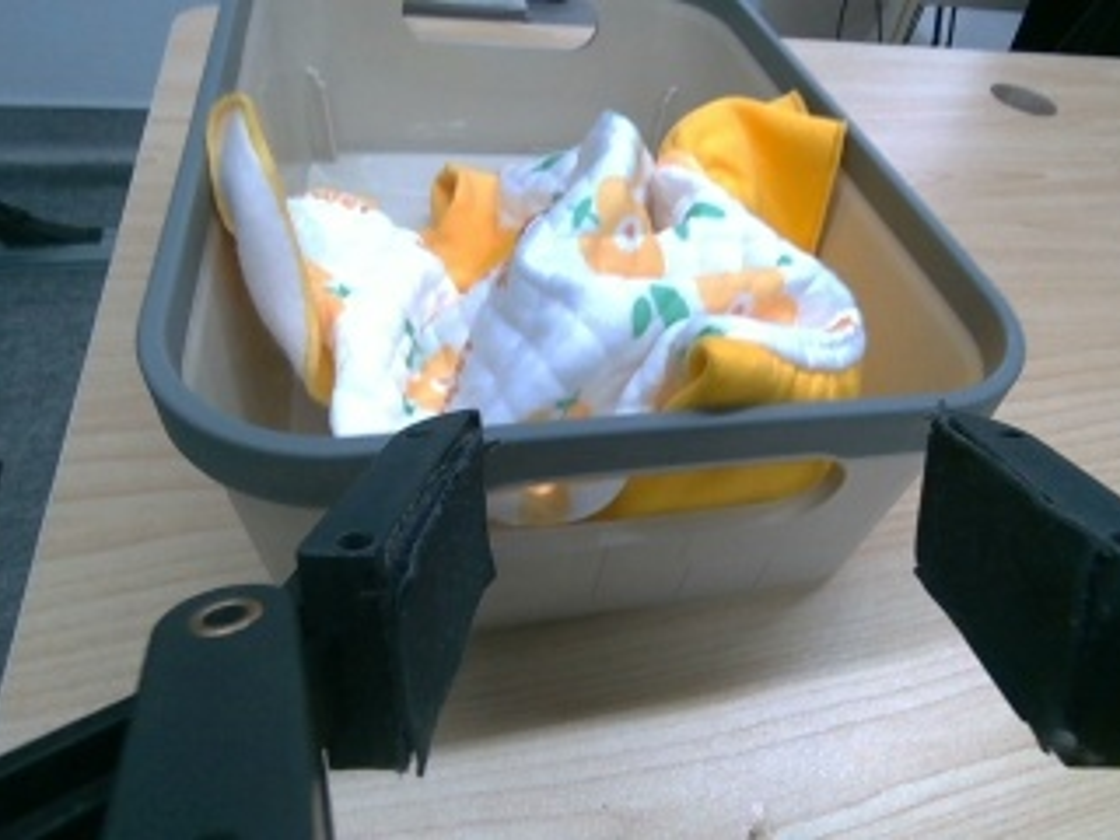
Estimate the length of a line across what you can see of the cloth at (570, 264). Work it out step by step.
Physical span: about 13.7 cm
Edges: (243, 264), (820, 264)
Span in pixels = 820 - 243 = 577 px
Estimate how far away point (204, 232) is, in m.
0.169
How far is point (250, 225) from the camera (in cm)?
17.1
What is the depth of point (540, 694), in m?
0.197
